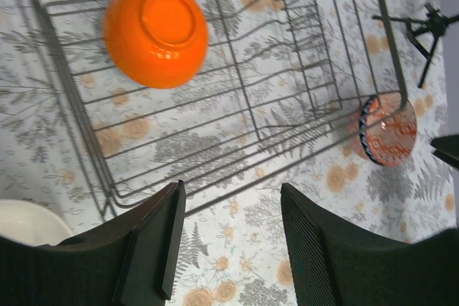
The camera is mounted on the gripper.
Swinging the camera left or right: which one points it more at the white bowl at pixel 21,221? Left.
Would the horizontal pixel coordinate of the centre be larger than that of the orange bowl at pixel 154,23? Yes.
